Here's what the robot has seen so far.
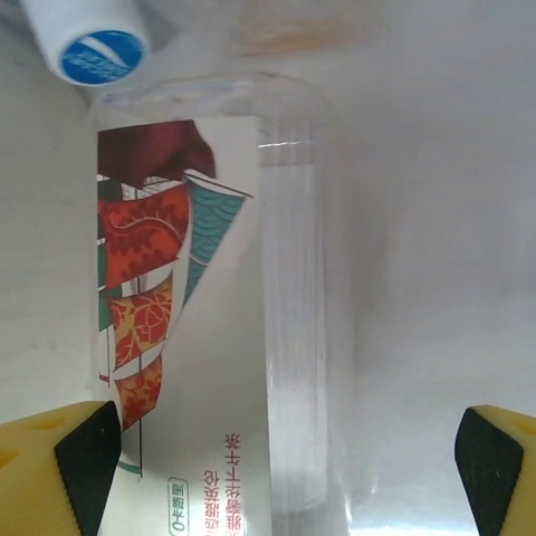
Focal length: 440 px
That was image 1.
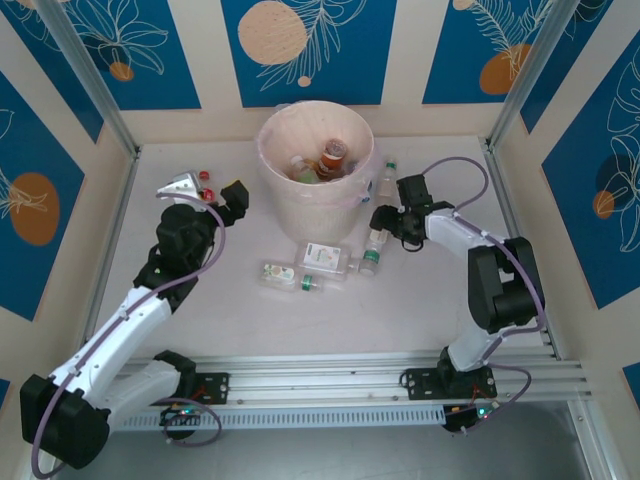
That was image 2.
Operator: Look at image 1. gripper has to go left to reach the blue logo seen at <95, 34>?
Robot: yes
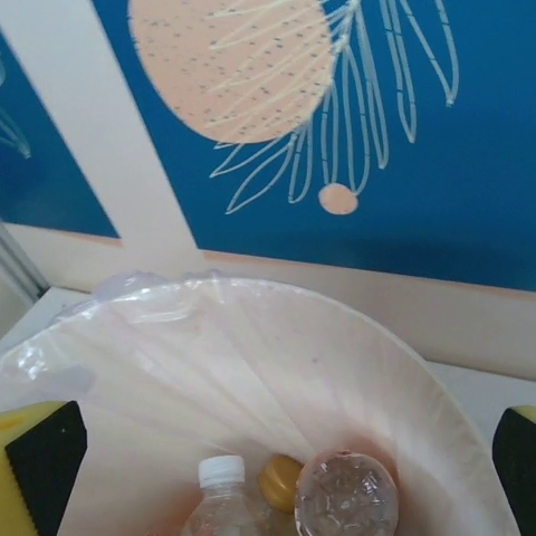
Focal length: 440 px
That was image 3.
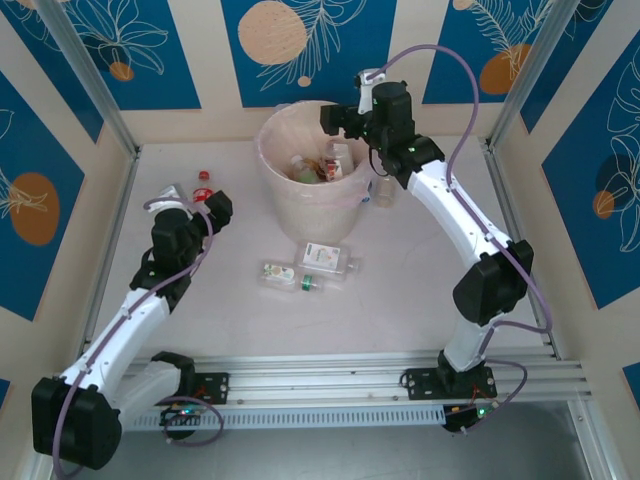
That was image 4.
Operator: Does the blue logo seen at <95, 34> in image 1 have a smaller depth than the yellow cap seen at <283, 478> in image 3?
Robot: yes
